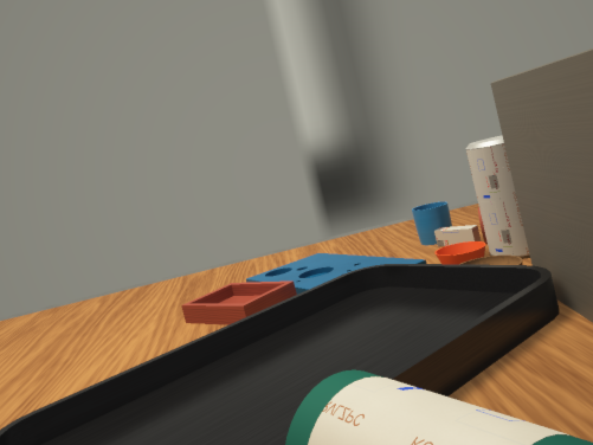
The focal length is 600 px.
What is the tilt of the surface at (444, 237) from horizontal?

90 deg

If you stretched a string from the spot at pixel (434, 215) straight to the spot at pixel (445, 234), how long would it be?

3 cm

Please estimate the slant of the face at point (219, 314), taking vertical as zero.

0 deg

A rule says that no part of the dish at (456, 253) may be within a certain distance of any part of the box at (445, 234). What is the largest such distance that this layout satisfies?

4 cm

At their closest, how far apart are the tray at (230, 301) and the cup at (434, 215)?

21 cm

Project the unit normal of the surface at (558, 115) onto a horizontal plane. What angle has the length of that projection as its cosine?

0 deg

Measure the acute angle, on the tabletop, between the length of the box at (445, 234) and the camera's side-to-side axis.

45 deg

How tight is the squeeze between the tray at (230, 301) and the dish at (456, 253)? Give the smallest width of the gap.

16 cm

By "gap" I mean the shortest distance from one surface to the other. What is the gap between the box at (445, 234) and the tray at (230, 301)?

20 cm

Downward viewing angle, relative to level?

7 deg

